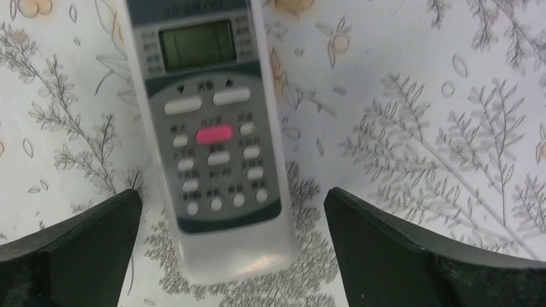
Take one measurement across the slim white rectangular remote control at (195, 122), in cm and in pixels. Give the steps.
True size ≈ 5.2 cm
Edge pixels: (145, 131), (275, 110)
Size in the image = √((275 - 145)² + (131 - 110)²) = 132 px
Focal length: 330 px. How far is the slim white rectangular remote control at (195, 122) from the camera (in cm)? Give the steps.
Distance = focal length × true size / size in the image = 330 × 5.2 / 132 = 13.0 cm
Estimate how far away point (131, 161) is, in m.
0.148
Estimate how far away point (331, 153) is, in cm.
15.2
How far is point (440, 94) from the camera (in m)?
0.148
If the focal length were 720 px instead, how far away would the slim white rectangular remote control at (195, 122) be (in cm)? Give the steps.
Distance = focal length × true size / size in the image = 720 × 5.2 / 132 = 28.4 cm
